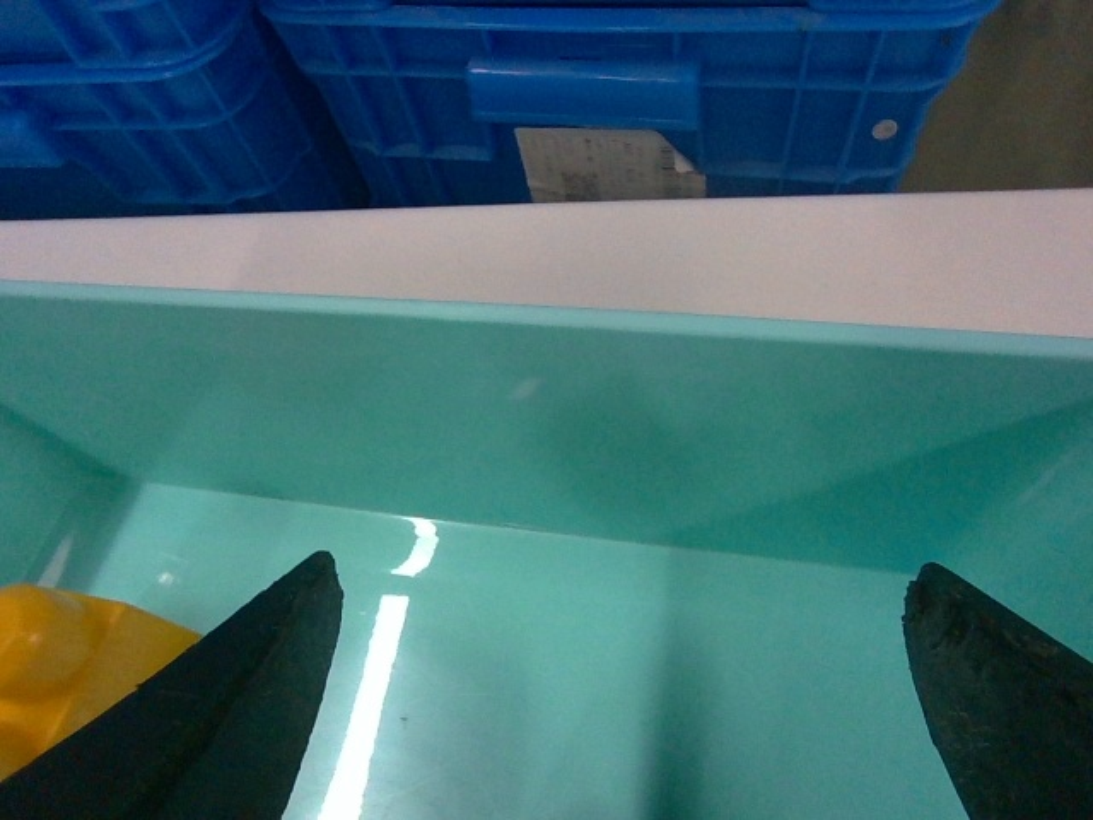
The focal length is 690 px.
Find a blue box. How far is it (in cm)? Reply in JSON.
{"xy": [783, 101], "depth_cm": 29.7}
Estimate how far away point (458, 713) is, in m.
0.197
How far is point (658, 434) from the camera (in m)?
0.160
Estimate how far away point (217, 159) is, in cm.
35.4
